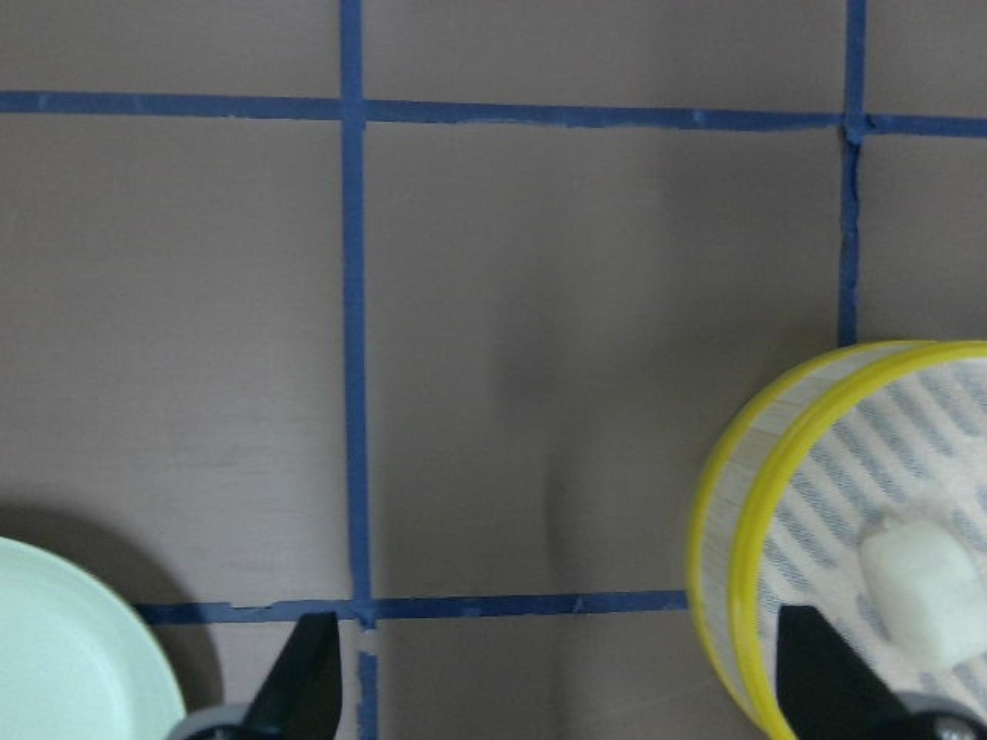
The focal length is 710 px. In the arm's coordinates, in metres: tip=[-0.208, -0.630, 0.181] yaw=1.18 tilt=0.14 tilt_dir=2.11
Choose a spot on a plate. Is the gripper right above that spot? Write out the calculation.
Plate: at (84, 666)
Going straight down, the gripper lands at: (493, 490)
Error right in the picture ≈ -0.197 m
Error up in the picture ≈ -0.077 m
Picture right, in the arm's axes = (cos(yaw), sin(yaw)) = (cos(1.18), sin(1.18)) = (0.381, 0.925)
Picture up, in the arm's axes = (-sin(yaw), cos(yaw)) = (-0.925, 0.381)
Move = error right × picture right + error up × picture up = -0.197 × (0.381, 0.925) + (-0.077) × (-0.925, 0.381) = (-0.004, -0.212) m
Target = tip + move = (-0.208, -0.630) + (-0.004, -0.212) = (-0.212, -0.842) m
Length of the move = √((-0.004)² + (-0.212)²) = 0.212 m
Lined up (within 0.02 m)? 0.212 ≥ 0.02, so no
